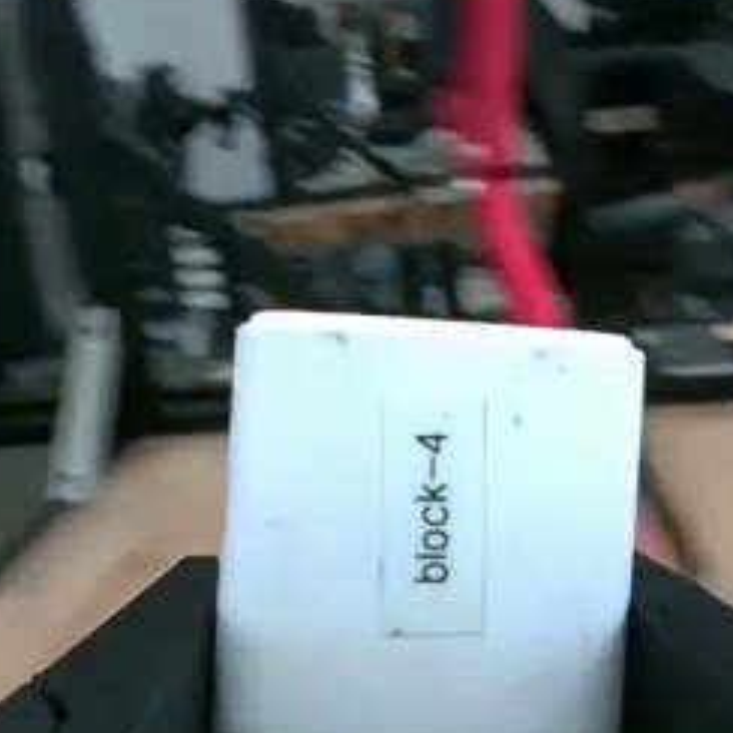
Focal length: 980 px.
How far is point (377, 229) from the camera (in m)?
1.70
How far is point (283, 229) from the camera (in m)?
1.72
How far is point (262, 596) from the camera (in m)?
0.09
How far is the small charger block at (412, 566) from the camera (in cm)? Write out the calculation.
Actual size: about 3.5 cm
Endpoints: (224, 553), (629, 581)
Apparent size = sqrt((629 - 224)^2 + (581 - 553)^2) = 406 px
Depth = focal length * actual size / apparent size = 980 * 3.5 / 406 = 8.4 cm
